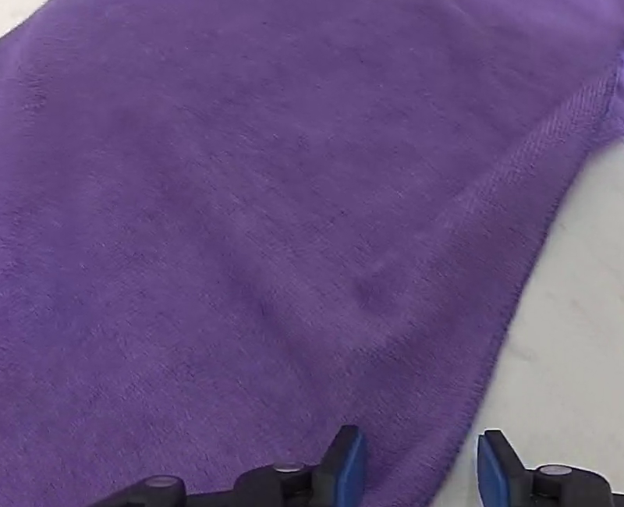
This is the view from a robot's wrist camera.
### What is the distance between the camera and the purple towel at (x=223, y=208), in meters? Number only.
0.202

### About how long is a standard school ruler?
About 30 cm

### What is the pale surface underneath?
A purple cloth

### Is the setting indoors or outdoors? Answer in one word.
Indoors

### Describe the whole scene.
A soft purple cloth with gentle folds covers most of a pale, whitish surface. The two fingers of a black gripper with blue pads reach in from the bottom edge, with the cloth's edge running between them.

